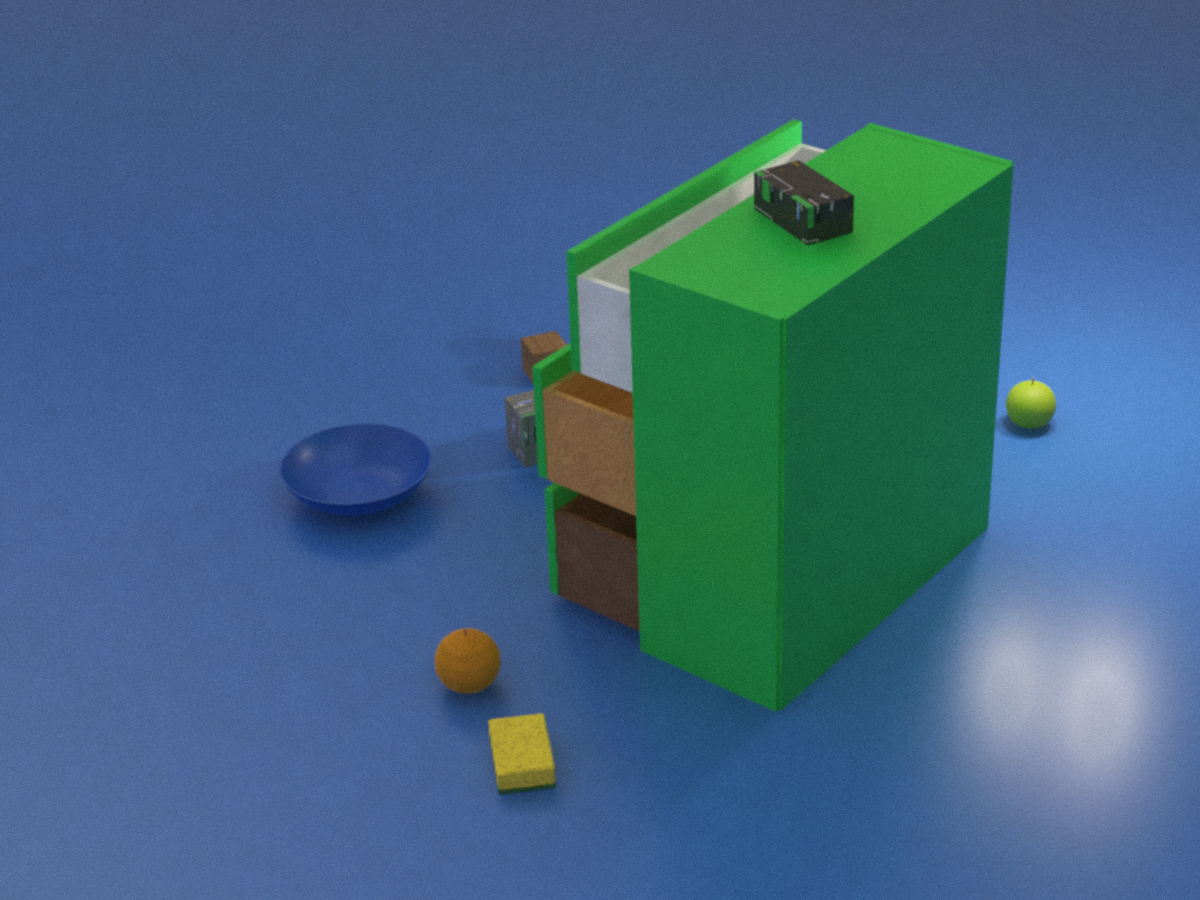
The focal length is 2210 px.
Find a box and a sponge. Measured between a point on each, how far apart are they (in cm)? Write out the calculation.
Box: pixel (803, 202), depth ≈ 228.7 cm
Sponge: pixel (522, 754), depth ≈ 232.7 cm
Gap across the image ≈ 64.6 cm
Depth gap = 232.7 - 228.7 = 4.0 cm
Distance = √(gap across the image² + depth gap²) = √(64.6² + 4.0²) = 64.7 cm
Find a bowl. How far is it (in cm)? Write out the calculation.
Pixel: (355, 468)
Edges: (280, 477), (431, 461)
Size in pixels = √((431 - 280)² + (477 - 461)²) = 152 px
Actual size ≈ 19.1 cm
Distance from the camera = focal length · actual size / size in pixels = 2210 · 19.1 / 152 = 277.7 cm
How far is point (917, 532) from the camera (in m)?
2.555
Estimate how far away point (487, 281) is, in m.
3.315
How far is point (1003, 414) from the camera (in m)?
2.938
